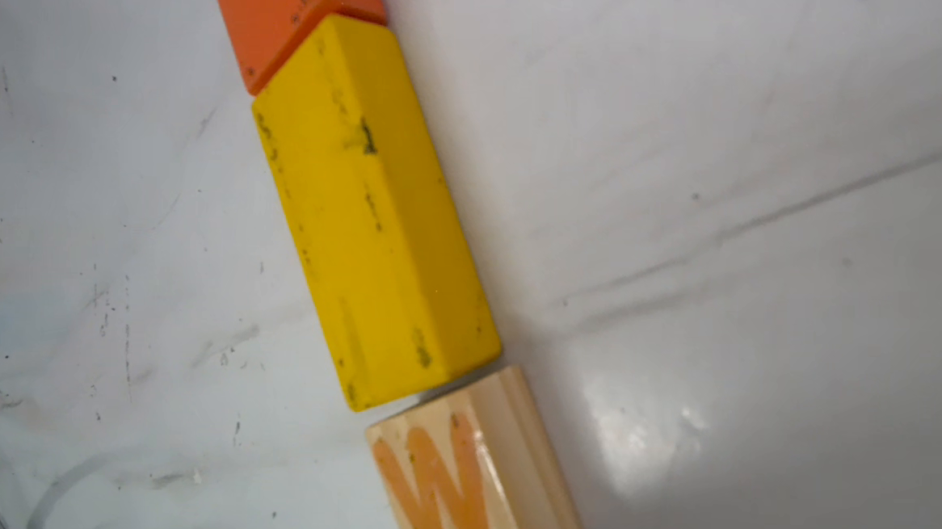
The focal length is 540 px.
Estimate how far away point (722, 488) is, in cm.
7.7
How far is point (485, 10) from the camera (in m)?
0.084
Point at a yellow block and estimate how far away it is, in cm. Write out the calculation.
Position in the image: (398, 296)
Endpoints: (309, 35), (429, 388)
Span in the image = √((429 − 309)² + (388 − 35)²) = 373 px
Physical span ≈ 5.5 cm
Depth = focal length × physical span / span in the image = 540 × 5.5 / 373 = 8.0 cm
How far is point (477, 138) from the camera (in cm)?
8.9
